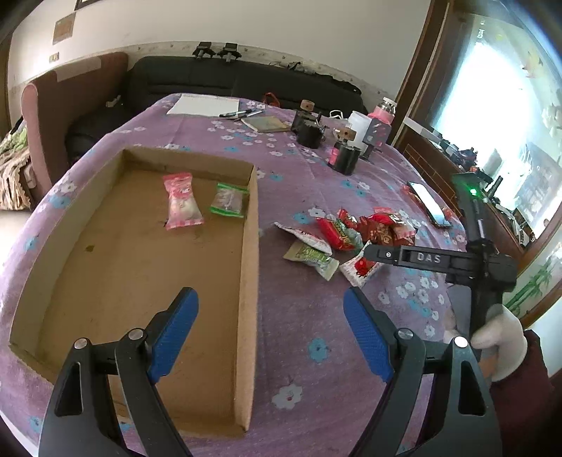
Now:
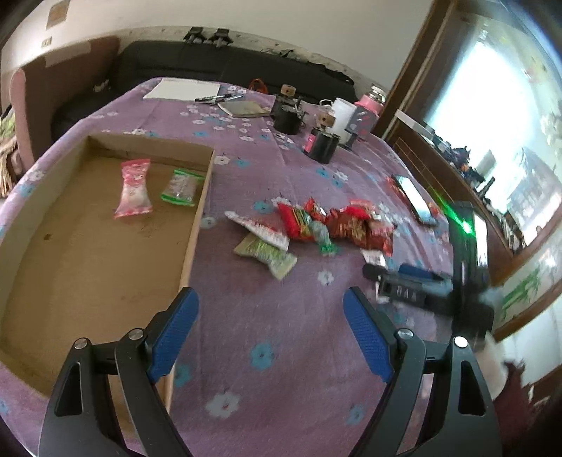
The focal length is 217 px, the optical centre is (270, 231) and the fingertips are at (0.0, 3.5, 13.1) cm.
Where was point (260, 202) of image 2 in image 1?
[299, 213]
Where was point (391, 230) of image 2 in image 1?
[413, 234]
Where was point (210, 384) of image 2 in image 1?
[275, 379]
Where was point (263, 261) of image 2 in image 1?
[312, 265]
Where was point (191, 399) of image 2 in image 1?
[260, 394]
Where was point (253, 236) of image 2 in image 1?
[300, 243]
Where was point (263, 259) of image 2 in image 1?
[312, 263]
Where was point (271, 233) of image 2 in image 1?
[316, 240]
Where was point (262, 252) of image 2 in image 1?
[311, 257]
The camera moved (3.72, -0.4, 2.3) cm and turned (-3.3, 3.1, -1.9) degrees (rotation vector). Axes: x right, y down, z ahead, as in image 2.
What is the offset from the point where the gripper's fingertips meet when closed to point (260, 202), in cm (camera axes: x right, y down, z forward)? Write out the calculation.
Same point in image 1: (299, 213)
Lens distortion: small
Without the rotation = (299, 213) rotated by (3.3, -3.1, 1.9) degrees = (288, 201)
Disparity in x = 288 − 260 = 28 px
Pixels from centre = 288 − 270 = 18 px
Depth = (focal length × move right − pixels from centre × move ahead) ÷ disparity = (217 × 3.72 − 18 × 2.3) ÷ 28 = (807.24 − 41.4) ÷ 28 = 765.84 ÷ 28 = 27.4 cm
Right of the camera = (x − centre x) × depth ÷ focal length = (260 − 270) × 27.4 ÷ 217 = -1.3 cm
Down from the camera = (y − centre y) × depth ÷ focal length = (202 − 231) × 27.4 ÷ 217 = -3.7 cm
Offset = (right, down, depth) − fingertips = (-1.3, -3.7, 27.4) − (0.0, 3.5, 13.1) = (-1.3, -7.2, 14.3) cm
Between the fingers? no
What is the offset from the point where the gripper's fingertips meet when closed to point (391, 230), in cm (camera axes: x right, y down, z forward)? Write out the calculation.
Same point in image 1: (413, 234)
Lens distortion: too large to triangulate
Estimated depth ≈ 28.3 cm
Right of the camera ≈ 17.6 cm
Down from the camera ≈ -0.1 cm
Offset = (right, down, depth) − fingertips = (17.6, -0.1, 28.3) − (0.0, 3.5, 13.1) = (17.6, -3.6, 15.2) cm
Between the fingers? no
